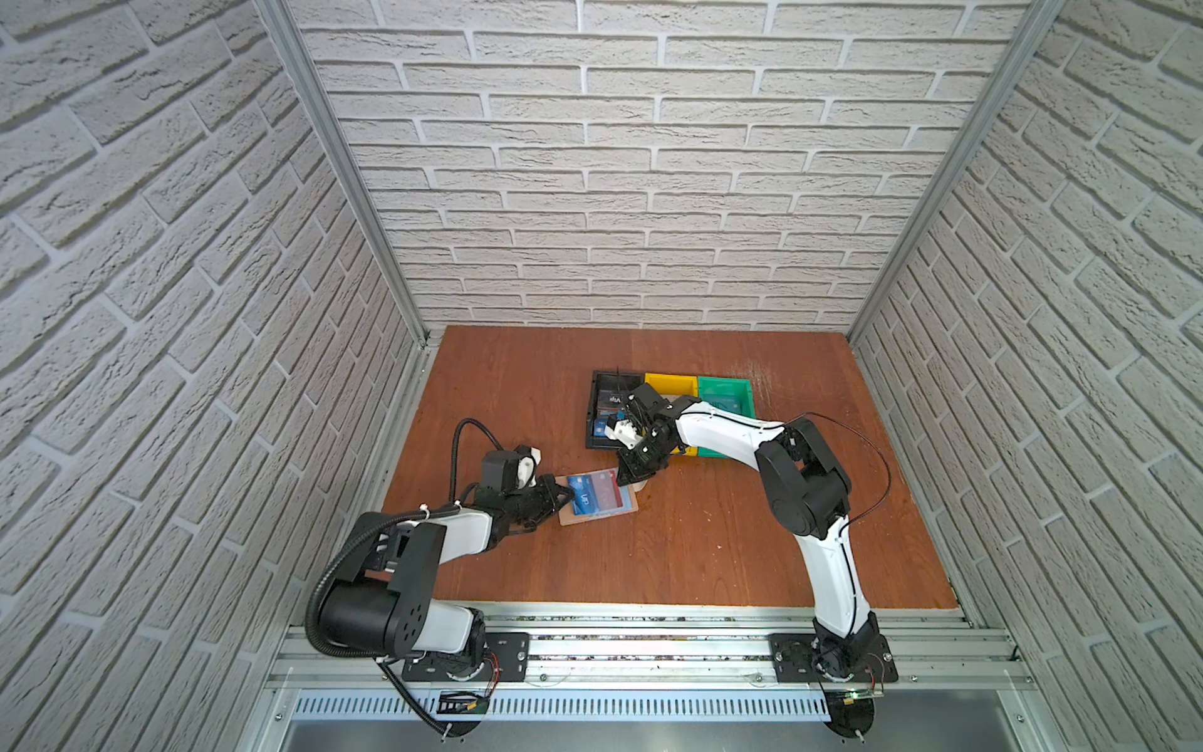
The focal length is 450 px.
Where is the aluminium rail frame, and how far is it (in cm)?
(782, 662), 75.0 cm
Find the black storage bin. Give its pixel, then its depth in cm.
(608, 390), 109.6 cm
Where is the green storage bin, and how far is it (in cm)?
(732, 393), 118.6 cm
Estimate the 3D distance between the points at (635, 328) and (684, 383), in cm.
28.4
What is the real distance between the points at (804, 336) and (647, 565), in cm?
78.3
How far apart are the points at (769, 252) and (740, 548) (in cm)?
68.5
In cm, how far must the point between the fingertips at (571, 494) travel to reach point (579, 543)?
9.4
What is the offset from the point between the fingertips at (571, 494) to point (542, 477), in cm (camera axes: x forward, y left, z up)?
-8.9, 4.5, 5.4
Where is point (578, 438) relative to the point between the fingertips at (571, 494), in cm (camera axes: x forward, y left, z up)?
11.0, -0.3, 9.9
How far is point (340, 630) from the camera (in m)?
0.432
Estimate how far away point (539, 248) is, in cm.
108.1
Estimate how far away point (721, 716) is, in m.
0.711
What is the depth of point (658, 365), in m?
1.191
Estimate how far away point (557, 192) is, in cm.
97.3
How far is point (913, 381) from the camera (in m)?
1.040
